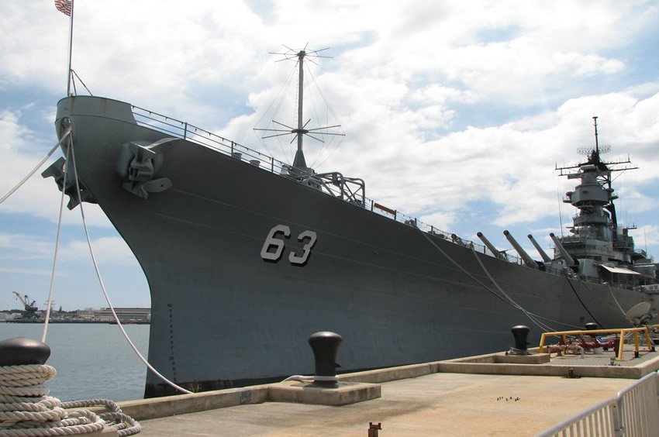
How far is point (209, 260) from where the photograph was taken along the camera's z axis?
35.3 ft

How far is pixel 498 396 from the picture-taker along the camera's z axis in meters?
6.02

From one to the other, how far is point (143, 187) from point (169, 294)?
6.45 ft

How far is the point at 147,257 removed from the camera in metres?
9.88

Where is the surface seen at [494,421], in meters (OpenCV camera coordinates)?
(1.34, 1.65, 4.60)

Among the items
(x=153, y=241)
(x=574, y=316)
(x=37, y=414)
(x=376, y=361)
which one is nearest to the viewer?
(x=37, y=414)

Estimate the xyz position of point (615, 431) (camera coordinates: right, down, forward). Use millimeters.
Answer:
(1667, 1239, 3281)

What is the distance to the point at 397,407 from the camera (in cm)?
527

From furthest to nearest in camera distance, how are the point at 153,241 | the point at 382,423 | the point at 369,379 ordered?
the point at 153,241, the point at 369,379, the point at 382,423

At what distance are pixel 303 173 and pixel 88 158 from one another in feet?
18.0

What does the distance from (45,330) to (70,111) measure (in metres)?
4.58

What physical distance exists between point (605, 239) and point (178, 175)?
27.6m

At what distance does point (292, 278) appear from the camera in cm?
1209

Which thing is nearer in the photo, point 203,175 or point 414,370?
point 414,370

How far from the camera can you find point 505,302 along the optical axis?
20.4 metres

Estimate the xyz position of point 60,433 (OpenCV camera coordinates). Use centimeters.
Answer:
(-150, 120, 314)

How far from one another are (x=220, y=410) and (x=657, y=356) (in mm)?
8571

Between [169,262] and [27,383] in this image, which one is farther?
[169,262]

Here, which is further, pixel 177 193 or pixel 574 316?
pixel 574 316

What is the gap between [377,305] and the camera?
14.4 meters

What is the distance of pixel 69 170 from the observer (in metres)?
9.48

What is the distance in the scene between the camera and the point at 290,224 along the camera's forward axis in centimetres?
1206

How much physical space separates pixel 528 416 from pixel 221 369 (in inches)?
269
